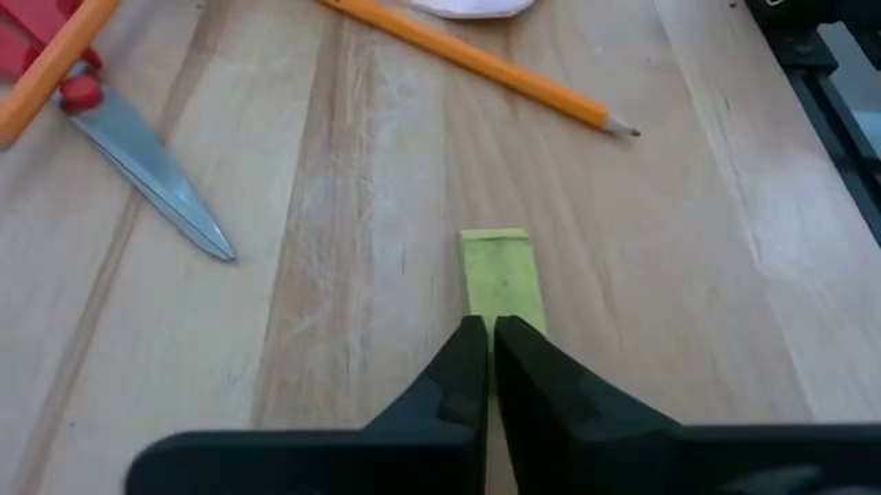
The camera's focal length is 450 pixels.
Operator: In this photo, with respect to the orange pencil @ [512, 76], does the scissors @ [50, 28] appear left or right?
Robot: left
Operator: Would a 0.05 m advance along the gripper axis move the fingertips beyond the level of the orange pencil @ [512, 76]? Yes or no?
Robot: no
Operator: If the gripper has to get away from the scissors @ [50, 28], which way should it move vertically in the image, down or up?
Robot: down
